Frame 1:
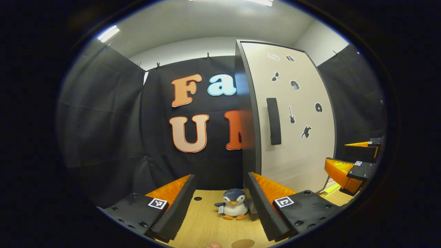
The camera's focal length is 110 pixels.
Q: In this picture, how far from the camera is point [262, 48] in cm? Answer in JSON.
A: {"result_cm": 32.8}
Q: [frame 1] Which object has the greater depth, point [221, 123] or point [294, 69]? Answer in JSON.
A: {"result": "point [221, 123]"}
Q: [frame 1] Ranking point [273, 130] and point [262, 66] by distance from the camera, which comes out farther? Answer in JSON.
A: {"result": "point [262, 66]"}
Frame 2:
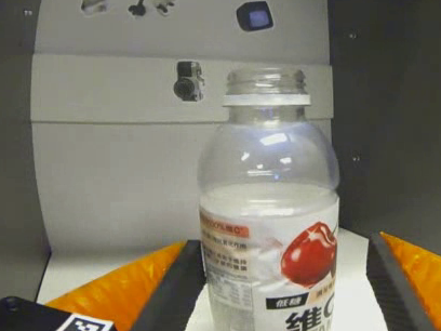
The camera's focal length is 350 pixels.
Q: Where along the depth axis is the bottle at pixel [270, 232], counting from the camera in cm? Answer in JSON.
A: {"result_cm": 13.0}
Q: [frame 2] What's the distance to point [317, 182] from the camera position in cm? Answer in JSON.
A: {"result_cm": 13.6}
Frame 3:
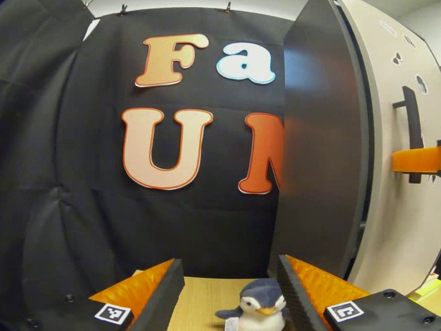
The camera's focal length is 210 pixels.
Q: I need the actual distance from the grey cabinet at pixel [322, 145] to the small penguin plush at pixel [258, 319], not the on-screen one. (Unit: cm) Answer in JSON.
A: {"result_cm": 41.4}
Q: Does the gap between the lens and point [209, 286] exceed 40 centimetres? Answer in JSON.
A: {"result": true}
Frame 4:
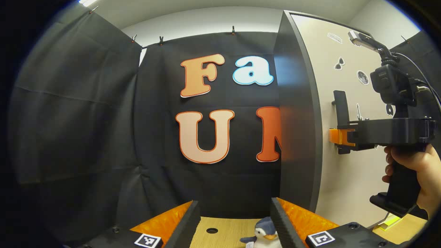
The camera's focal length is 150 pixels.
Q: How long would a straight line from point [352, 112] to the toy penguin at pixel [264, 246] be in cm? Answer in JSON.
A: {"result_cm": 53.4}
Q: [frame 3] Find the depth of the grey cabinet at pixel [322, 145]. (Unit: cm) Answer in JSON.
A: {"result_cm": 34.8}
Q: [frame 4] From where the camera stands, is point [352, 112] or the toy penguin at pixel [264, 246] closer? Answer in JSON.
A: {"result": "point [352, 112]"}
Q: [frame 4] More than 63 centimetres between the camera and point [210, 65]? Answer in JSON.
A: {"result": true}
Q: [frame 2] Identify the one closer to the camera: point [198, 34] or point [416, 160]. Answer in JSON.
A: {"result": "point [416, 160]"}
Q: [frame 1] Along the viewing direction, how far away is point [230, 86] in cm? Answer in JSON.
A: {"result_cm": 83.3}
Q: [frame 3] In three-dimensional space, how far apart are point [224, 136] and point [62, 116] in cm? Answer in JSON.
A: {"result_cm": 62.5}
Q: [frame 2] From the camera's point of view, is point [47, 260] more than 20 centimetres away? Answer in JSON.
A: {"result": true}
